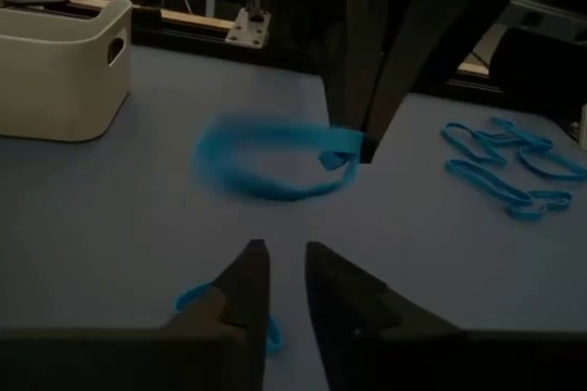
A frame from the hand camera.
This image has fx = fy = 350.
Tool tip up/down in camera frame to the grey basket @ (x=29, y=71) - Up.
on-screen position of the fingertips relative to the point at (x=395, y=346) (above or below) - Above.
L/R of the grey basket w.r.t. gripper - Left.
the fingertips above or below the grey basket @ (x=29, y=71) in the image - Below.
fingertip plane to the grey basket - 15.2 centimetres.
